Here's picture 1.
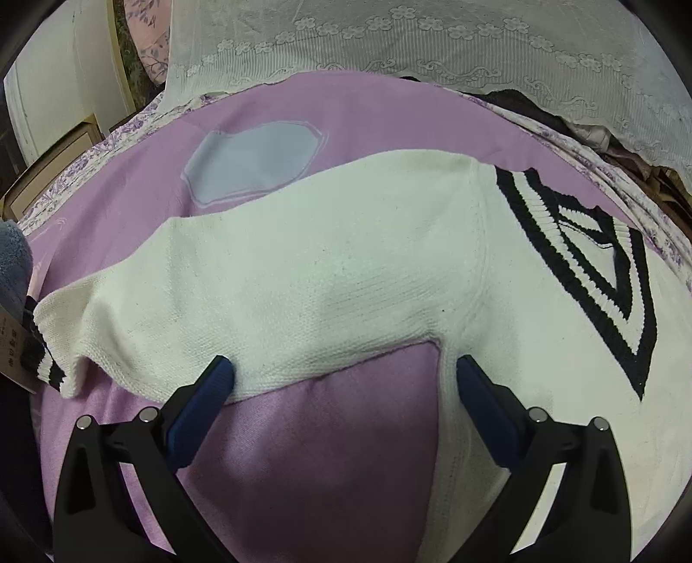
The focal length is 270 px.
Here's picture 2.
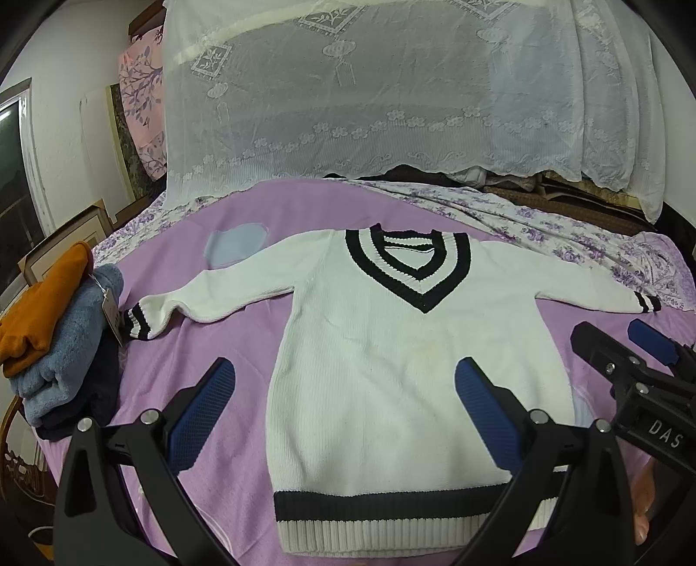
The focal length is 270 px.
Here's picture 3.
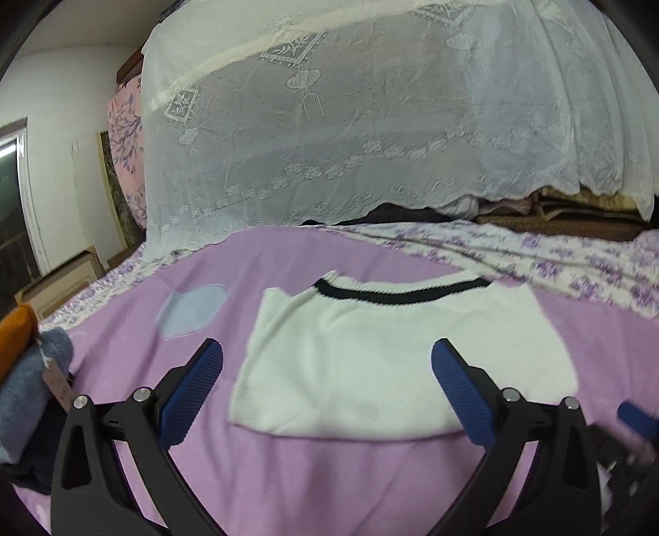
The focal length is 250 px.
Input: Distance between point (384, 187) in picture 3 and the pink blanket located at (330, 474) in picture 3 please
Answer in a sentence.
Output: The distance is about 63.6 cm.
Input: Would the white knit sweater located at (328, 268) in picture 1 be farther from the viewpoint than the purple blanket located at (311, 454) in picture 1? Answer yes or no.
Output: yes
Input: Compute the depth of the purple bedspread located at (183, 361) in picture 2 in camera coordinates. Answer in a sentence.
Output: It's roughly 28.0 cm from the lens.
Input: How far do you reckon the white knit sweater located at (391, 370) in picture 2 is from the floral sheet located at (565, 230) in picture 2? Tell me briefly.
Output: Around 52.5 cm, point to point.
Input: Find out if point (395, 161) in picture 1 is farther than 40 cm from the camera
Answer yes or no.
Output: no
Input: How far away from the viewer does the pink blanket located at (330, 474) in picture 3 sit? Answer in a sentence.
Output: The camera is 15.0 cm from the pink blanket located at (330, 474) in picture 3.
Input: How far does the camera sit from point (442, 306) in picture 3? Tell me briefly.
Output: Approximately 30.4 cm.
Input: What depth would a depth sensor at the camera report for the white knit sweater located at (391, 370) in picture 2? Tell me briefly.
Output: 26.5 cm from the camera.
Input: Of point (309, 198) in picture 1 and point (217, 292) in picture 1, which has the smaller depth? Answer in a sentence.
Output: Point (217, 292) in picture 1 is closest.
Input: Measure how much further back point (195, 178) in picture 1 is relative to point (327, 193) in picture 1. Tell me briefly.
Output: Around 3.3 cm deeper.
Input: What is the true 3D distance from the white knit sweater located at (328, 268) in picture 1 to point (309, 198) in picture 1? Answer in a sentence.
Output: I'd say 6.3 cm.
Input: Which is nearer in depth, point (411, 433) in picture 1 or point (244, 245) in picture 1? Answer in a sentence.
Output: It looks like point (411, 433) in picture 1 is nearer.
